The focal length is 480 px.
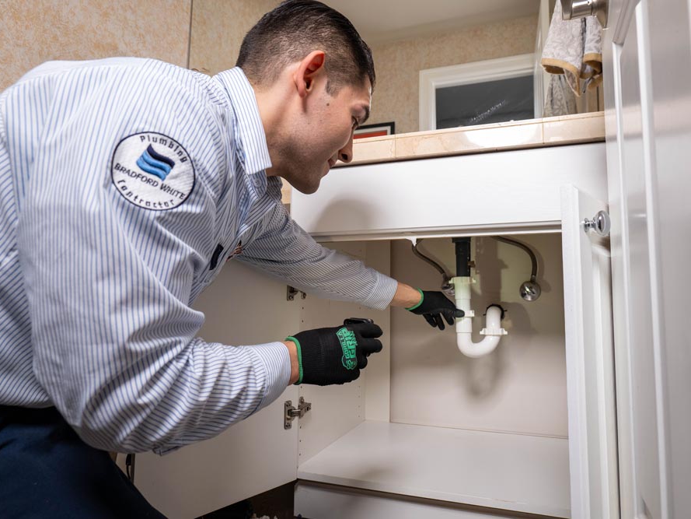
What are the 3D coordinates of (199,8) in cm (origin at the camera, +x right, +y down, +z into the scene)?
(-51, -89, 170)

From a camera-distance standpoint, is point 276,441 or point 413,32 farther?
point 413,32

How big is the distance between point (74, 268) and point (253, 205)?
310 millimetres

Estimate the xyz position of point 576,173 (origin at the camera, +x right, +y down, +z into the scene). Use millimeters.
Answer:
(402, -149, 820)

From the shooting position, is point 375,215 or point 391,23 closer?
point 375,215

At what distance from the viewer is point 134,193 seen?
1.54 ft

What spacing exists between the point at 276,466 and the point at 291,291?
382mm

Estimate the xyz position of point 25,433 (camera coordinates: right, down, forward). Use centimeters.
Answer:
(-37, 20, 57)

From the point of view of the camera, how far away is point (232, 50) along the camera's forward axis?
1965 millimetres

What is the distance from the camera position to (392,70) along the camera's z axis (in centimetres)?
281

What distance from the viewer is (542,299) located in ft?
4.82

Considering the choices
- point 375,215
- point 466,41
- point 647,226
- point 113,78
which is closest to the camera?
point 647,226

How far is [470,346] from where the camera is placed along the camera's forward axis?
4.01ft

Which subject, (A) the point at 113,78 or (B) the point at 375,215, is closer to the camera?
(A) the point at 113,78

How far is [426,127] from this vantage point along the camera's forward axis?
2699 mm

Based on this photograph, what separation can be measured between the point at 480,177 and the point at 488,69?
2.01 meters

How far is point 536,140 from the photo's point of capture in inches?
32.9

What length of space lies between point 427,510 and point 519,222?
2.09 ft

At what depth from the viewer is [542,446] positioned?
52.4 inches

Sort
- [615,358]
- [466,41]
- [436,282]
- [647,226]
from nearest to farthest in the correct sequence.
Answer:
[647,226] → [615,358] → [436,282] → [466,41]

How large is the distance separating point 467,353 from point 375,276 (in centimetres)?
37

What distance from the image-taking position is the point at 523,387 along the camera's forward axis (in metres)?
1.46

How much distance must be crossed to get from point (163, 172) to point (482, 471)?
1.01 meters
